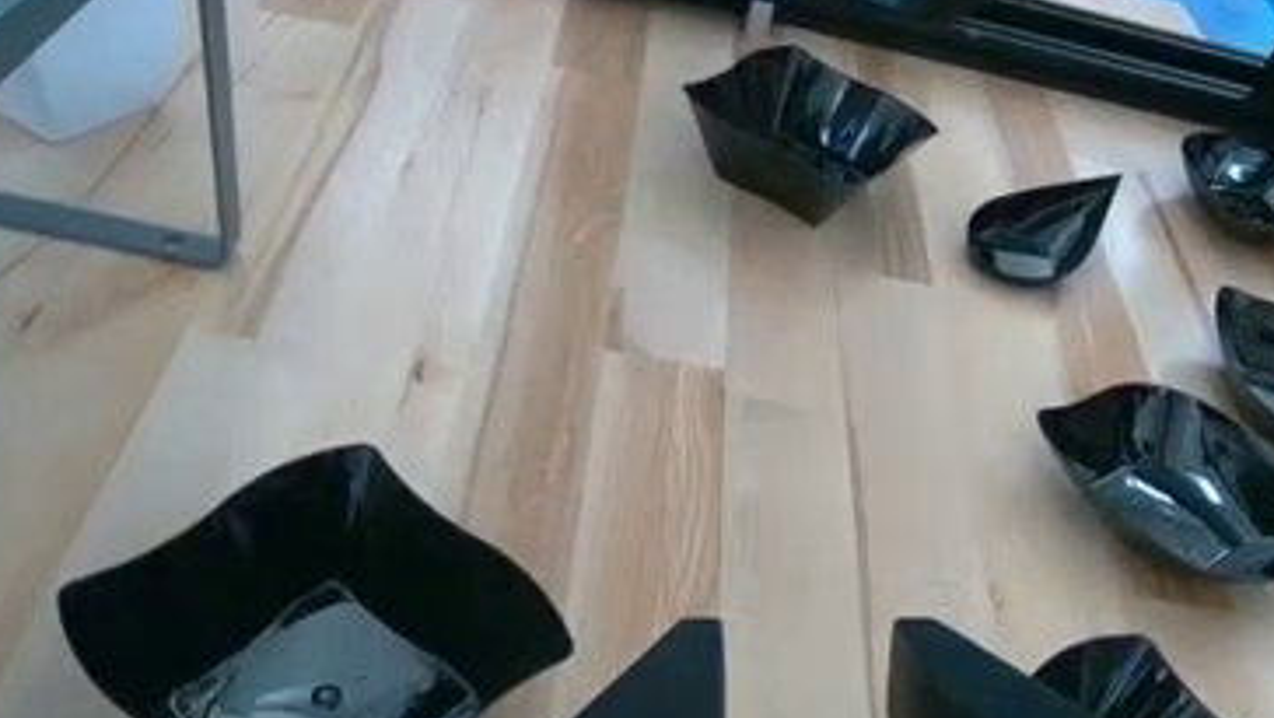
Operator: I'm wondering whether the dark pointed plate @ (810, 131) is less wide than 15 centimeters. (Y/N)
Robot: Y.
